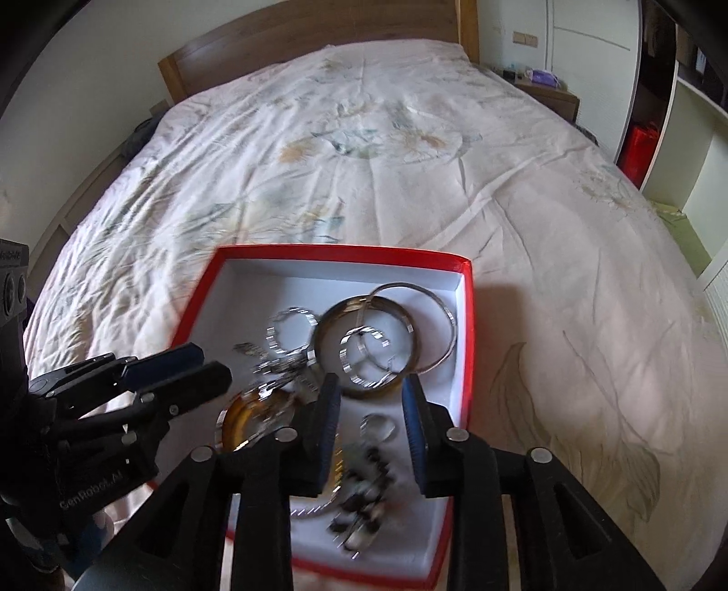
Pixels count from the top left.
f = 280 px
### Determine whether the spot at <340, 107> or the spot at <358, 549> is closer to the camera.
The spot at <358, 549>

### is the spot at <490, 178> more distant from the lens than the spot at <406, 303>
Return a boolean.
True

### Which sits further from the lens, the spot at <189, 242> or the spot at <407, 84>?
The spot at <407, 84>

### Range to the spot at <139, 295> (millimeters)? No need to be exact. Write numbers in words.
Two hundred seventy-three millimetres

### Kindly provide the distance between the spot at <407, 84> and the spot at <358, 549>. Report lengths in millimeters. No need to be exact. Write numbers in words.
Eight hundred seventy-one millimetres

